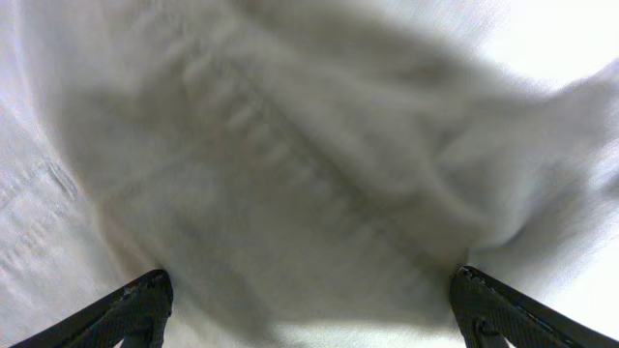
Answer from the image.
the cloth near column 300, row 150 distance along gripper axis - 2.3 cm
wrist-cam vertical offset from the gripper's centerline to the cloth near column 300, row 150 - Up 3.5 cm
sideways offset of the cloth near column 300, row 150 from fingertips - Left 0.3 cm
